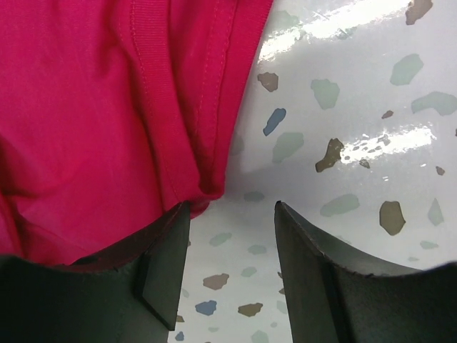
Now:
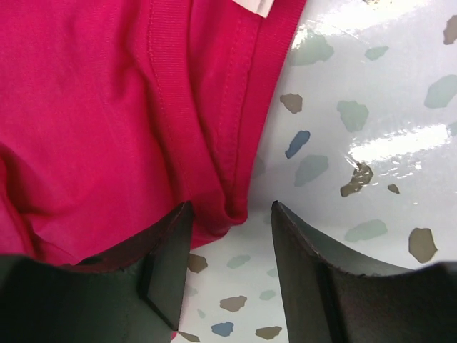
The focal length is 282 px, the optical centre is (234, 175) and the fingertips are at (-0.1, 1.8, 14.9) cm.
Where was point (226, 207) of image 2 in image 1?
[207, 182]
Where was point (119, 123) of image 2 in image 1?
[103, 101]
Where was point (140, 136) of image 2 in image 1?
[123, 113]
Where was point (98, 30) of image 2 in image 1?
[82, 9]
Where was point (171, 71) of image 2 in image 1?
[153, 49]
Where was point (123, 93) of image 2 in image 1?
[107, 71]
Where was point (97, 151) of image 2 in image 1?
[82, 130]
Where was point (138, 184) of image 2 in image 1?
[122, 163]
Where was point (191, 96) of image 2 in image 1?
[172, 74]
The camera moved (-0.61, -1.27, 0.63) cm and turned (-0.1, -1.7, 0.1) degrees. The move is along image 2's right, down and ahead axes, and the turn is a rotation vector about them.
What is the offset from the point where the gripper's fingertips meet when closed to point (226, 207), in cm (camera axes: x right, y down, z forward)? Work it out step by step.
Same point in image 1: (207, 182)
Lens distortion: small
With the camera's turn undone = (207, 182) rotated by (0.1, 1.7, -0.1) degrees = (215, 182)
Parallax in y = 182 - 207 = -25 px
Pixels from centre = 182 - 175 = 7 px
Depth = (focal length * move down - pixels from centre * move ahead) / parallax = (282 * (-1.27) - 7 * 0.63) / (-25) = (-358.14 - 4.41) / (-25) = -362.55 / (-25) = 14.5 cm
Right of the camera = (x - centre x) * depth / focal length = (226 - 234) * 14.5 / 282 = -0.4 cm
Down from the camera = (y - centre y) * depth / focal length = (207 - 175) * 14.5 / 282 = 1.6 cm
From the fingertips = (right, down, depth) - fingertips = (-0.4, 1.6, 14.5) - (-0.1, 1.8, 14.9) = (-0.3, -0.2, -0.4) cm
If I closed now, would that point be between the fingertips? yes
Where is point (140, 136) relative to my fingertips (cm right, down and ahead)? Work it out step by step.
Same point in image 1: (123, 113)
Lens distortion: small
With the camera's turn undone = (123, 113) rotated by (0.1, 1.7, -0.1) degrees = (132, 113)
Parallax in y = 113 - 136 = -23 px
Pixels from centre = 113 - 175 = -62 px
Depth = (focal length * move down - pixels from centre * move ahead) / parallax = (282 * (-1.27) - (-62) * 0.63) / (-23) = (-358.14 - (-39.06)) / (-23) = -319.08 / (-23) = 13.9 cm
Right of the camera = (x - centre x) * depth / focal length = (140 - 234) * 13.9 / 282 = -4.6 cm
Down from the camera = (y - centre y) * depth / focal length = (136 - 175) * 13.9 / 282 = -1.9 cm
From the fingertips = (right, down, depth) - fingertips = (-4.6, -1.9, 13.9) - (-0.1, 1.8, 14.9) = (-4.5, -3.7, -1.0) cm
If I closed now, would that point be between the fingertips? no
